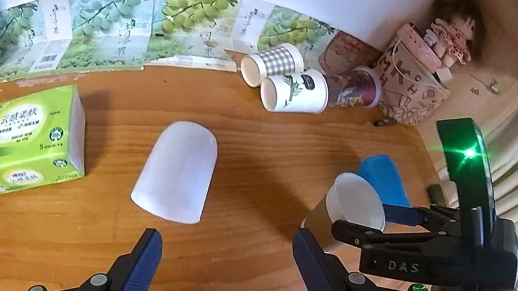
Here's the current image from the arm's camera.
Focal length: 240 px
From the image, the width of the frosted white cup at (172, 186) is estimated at 64 millimetres.
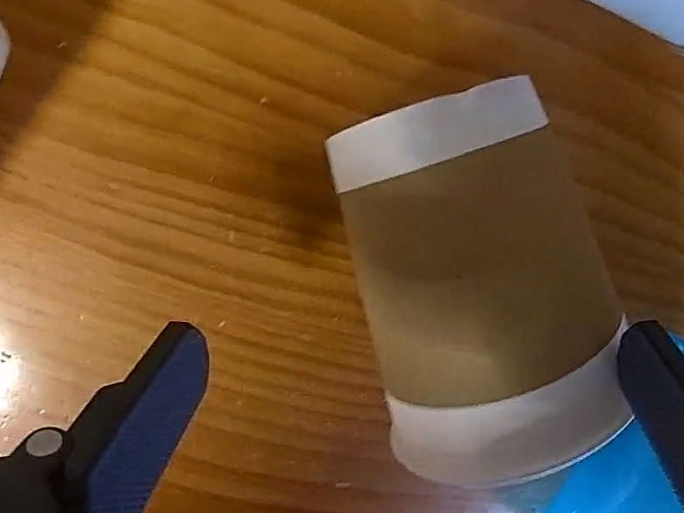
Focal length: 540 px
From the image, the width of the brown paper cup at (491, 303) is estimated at 56 millimetres.
